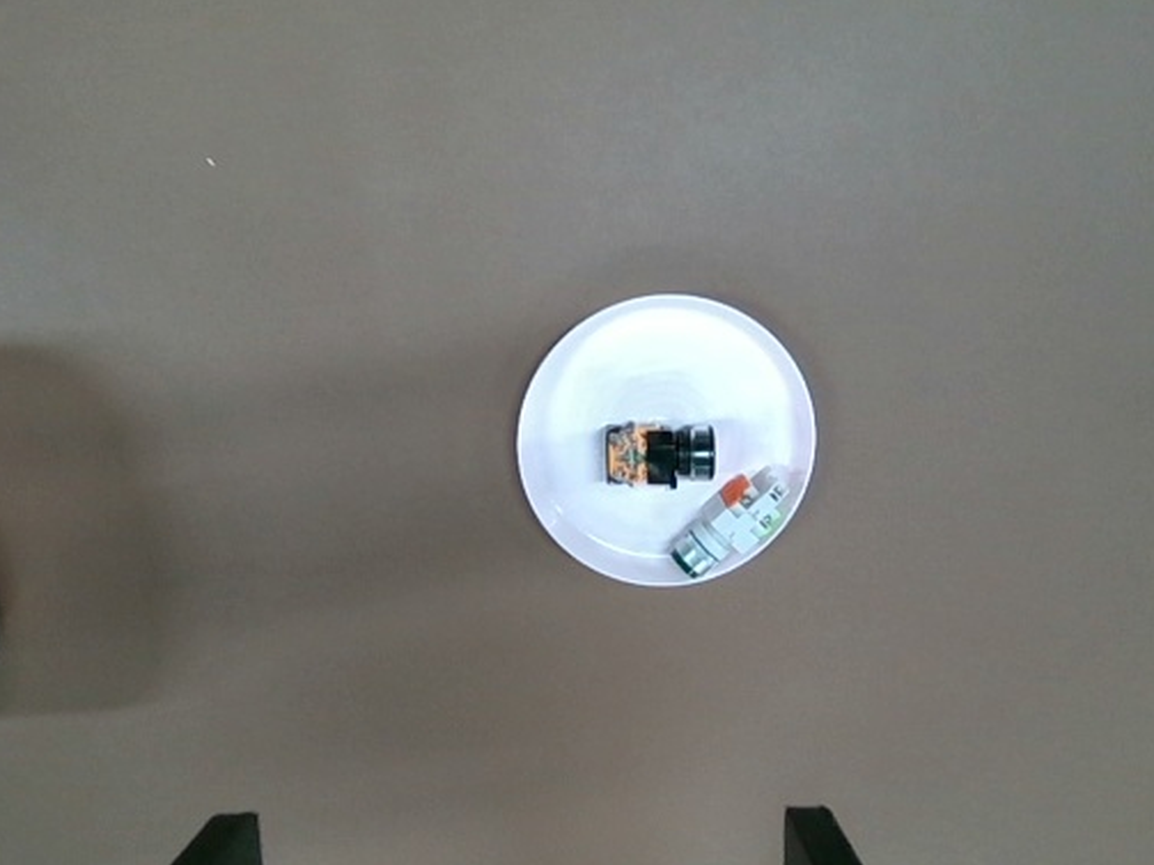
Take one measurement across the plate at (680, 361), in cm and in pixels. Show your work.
True size ≈ 18.6 cm
Edges: (562, 546), (772, 335)
Apparent size = sqrt((772 - 562)^2 + (546 - 335)^2) = 298 px
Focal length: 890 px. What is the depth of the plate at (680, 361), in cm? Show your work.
Depth = focal length * true size / apparent size = 890 * 18.6 / 298 = 55.6 cm
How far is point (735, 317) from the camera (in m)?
0.534
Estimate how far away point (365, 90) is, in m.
0.510
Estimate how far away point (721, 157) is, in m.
0.520
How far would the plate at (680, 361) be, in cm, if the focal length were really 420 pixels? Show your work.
Depth = focal length * true size / apparent size = 420 * 18.6 / 298 = 26.2 cm
